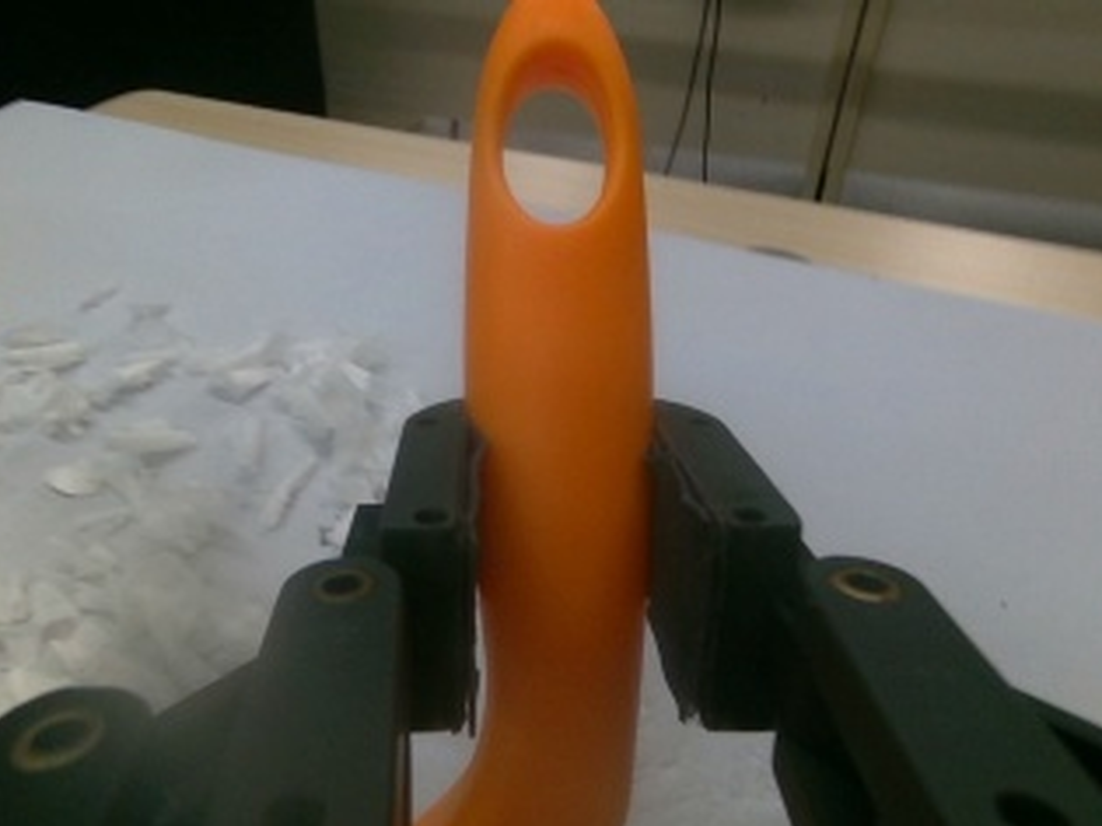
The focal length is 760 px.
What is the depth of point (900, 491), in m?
0.237
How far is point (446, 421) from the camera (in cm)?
8.9
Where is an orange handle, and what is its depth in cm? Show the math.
Pixel: (557, 365)
Endpoints: (471, 416), (649, 431)
Size in the image = √((649 - 471)² + (431 - 416)²) = 179 px
Physical size ≈ 2.0 cm
Depth = focal length · physical size / size in the image = 760 · 2.0 / 179 = 8.5 cm
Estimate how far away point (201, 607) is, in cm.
21.7
